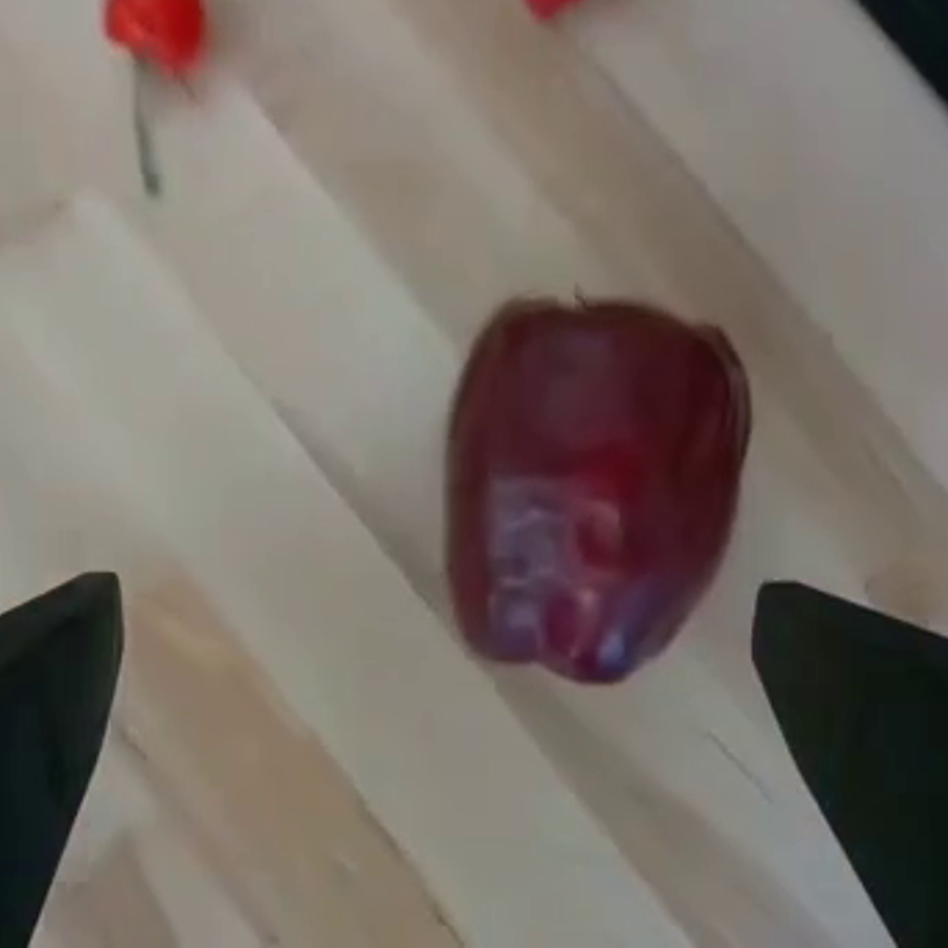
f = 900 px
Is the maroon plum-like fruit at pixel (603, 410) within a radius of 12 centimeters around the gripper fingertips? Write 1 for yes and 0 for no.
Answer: 1
